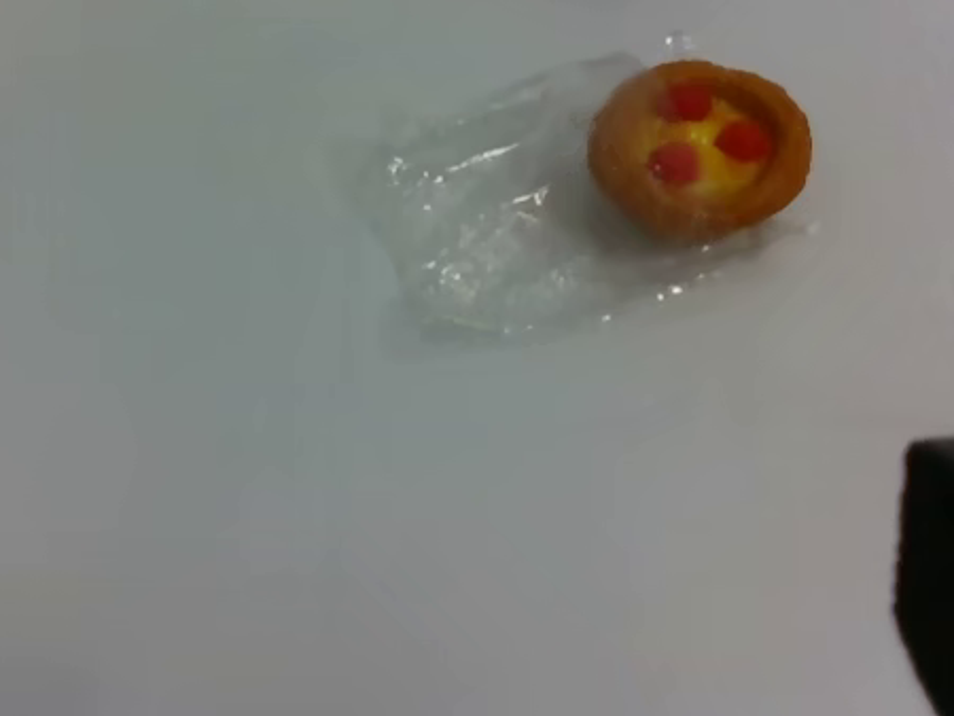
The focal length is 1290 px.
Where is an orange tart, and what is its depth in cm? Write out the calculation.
Location: (698, 145)
Opposite edges: (588, 151), (810, 151)
Span in the image = 810 - 588 = 222 px
True span ≈ 7.4 cm
Depth = focal length × true span / span in the image = 1290 × 7.4 / 222 = 43.0 cm
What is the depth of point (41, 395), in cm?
42.3
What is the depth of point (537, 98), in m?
0.499
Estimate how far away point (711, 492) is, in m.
0.389
